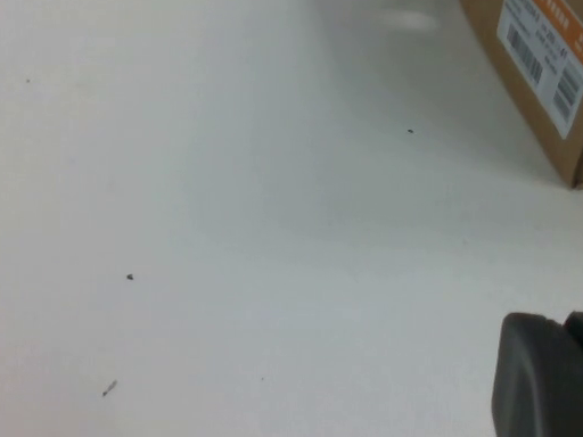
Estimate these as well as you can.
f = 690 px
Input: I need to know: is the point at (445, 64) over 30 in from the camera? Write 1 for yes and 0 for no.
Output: 0
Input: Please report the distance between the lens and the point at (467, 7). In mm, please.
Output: 460 mm
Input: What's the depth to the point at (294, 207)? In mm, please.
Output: 316 mm
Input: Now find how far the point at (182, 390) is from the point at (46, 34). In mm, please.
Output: 263 mm
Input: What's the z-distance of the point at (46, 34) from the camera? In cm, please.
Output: 41.3 cm
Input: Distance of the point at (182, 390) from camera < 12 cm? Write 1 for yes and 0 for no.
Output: 0
